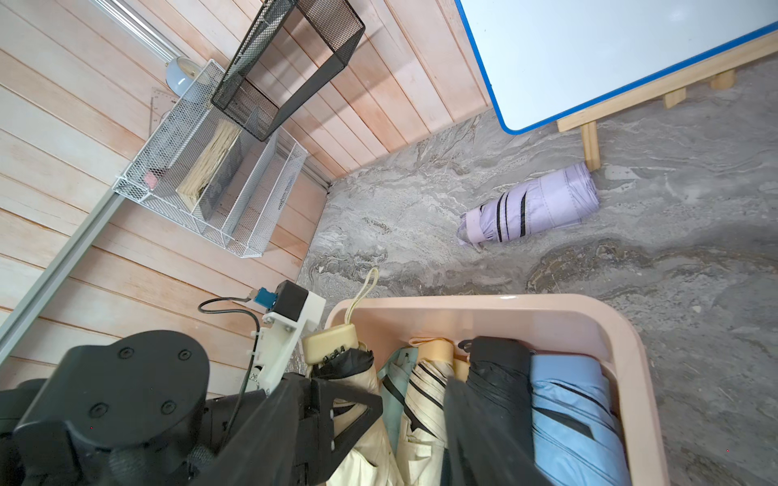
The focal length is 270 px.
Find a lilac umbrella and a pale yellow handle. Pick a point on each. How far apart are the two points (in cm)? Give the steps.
Lilac umbrella: at (532, 206), depth ≈ 35.1 cm
Pale yellow handle: at (332, 340), depth ≈ 24.2 cm
Offset in the image plane ≈ 27.2 cm
Depth offset = 35.1 − 24.2 = 10.9 cm
Distance = √(offset in the image plane² + depth offset²) = √(27.2² + 10.9²) = 29.3 cm
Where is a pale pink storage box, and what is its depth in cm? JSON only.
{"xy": [630, 336], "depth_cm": 15.8}
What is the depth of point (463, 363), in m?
0.322
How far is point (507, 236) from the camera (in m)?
0.378
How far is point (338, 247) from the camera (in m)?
0.707
